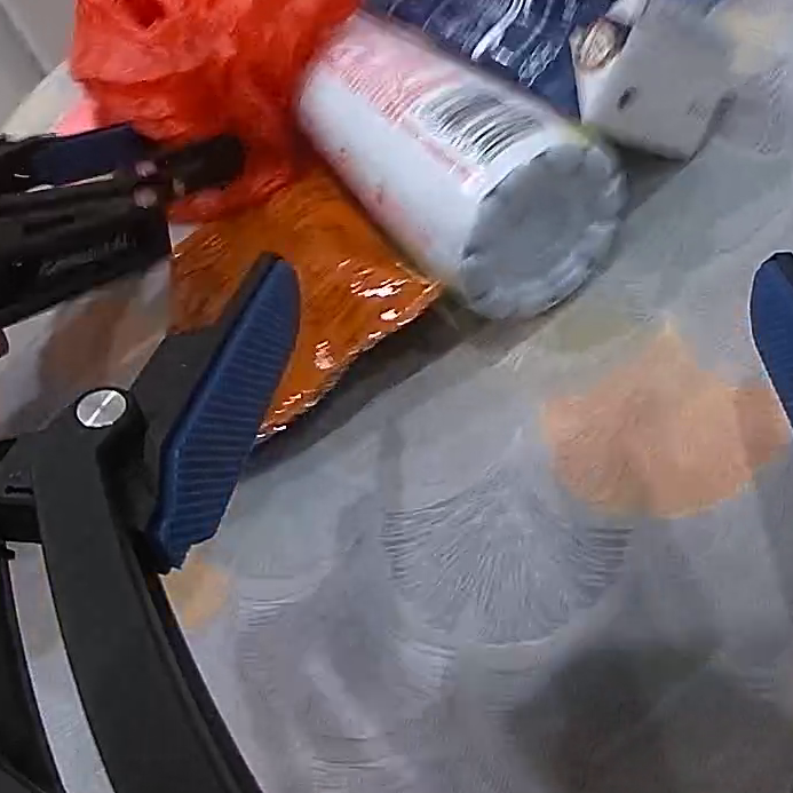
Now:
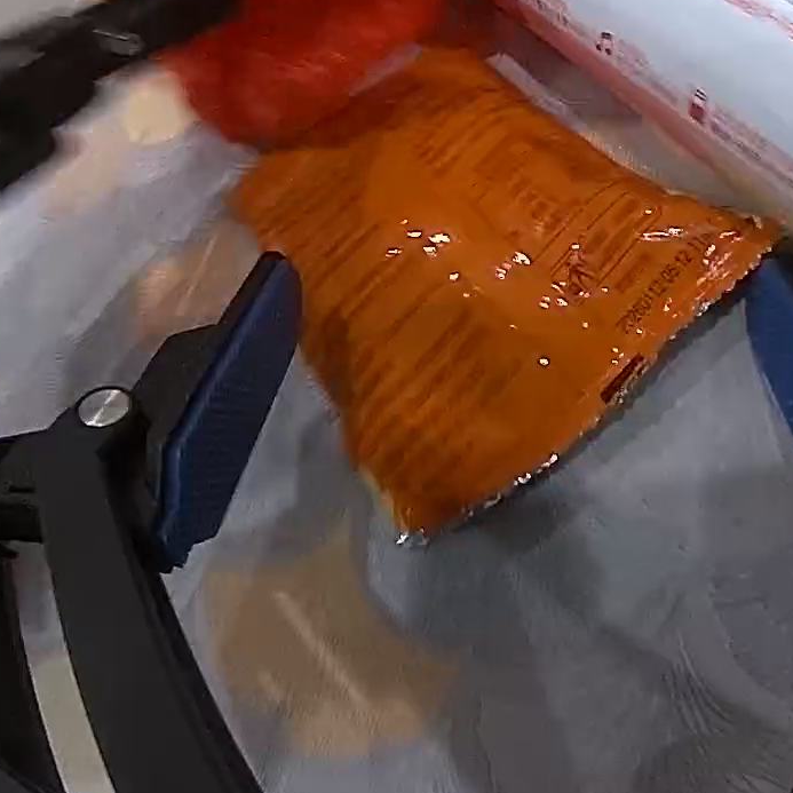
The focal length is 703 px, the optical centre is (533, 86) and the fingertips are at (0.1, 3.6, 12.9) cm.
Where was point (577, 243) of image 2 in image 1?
[321, 292]
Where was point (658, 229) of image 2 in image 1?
[369, 284]
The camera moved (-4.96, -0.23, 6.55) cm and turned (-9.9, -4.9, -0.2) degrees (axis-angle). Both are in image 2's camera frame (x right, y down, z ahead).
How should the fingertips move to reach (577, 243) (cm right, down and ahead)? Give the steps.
In image 1: (321, 292)
Lens distortion: too large to triangulate
Estimated depth ~ 11.8 cm
Right of the camera = (x - centre x) * depth / focal length = (577 - 533) * 11.8 / 703 = 0.7 cm
Down from the camera = (y - centre y) * depth / focal length = (243 - 86) * 11.8 / 703 = 2.6 cm
From the fingertips = (right, down, depth) - fingertips = (0.7, 2.6, 11.8) - (0.1, 3.6, 12.9) = (0.6, -1.0, -1.1) cm
Between the fingers? maybe
